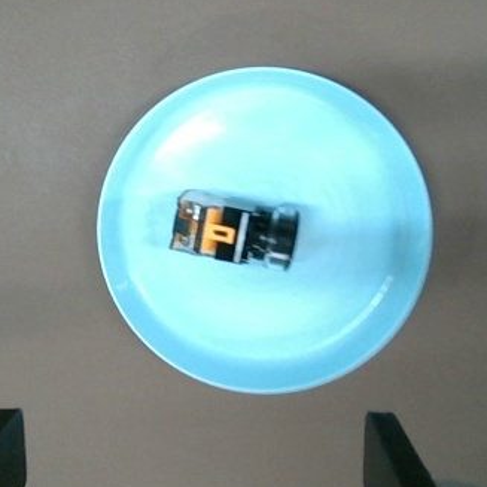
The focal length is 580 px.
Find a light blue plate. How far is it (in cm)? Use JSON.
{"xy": [271, 136], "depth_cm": 31.9}
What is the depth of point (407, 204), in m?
0.32
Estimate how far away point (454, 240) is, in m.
0.33
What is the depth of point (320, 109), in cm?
31.1
